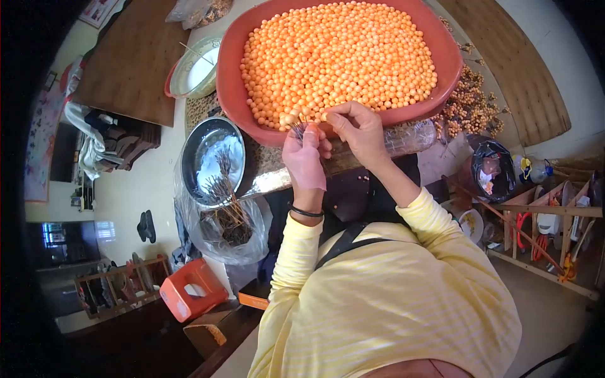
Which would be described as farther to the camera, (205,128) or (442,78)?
(205,128)

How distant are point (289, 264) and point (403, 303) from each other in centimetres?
21.0

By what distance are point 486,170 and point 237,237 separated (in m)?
1.152

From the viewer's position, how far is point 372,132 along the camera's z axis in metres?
0.280

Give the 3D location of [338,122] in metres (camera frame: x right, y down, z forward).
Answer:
(0.026, -0.104, 0.289)

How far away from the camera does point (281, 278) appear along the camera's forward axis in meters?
0.329

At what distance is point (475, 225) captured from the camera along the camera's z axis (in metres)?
0.646

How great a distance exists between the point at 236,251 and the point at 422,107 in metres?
0.857

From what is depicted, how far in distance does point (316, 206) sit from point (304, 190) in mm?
36

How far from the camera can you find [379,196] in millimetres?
479

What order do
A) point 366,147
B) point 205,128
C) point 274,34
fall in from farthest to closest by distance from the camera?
point 205,128 → point 274,34 → point 366,147

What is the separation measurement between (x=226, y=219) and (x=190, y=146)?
20.57 inches

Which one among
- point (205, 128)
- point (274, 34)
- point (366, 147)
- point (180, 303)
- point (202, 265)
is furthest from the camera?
point (202, 265)

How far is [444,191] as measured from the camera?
73.9 cm

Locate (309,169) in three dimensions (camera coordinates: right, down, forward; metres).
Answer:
(-0.018, -0.030, 0.287)

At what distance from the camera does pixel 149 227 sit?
105.7 cm

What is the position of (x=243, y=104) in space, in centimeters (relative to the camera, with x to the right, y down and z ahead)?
(-16.3, -17.7, 35.6)

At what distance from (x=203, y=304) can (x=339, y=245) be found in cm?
95.1

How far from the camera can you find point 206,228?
74.7cm

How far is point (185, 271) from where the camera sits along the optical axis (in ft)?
2.647

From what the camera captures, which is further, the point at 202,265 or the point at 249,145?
the point at 202,265

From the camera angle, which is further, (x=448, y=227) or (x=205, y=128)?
(x=205, y=128)

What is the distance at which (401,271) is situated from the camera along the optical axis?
0.767 ft
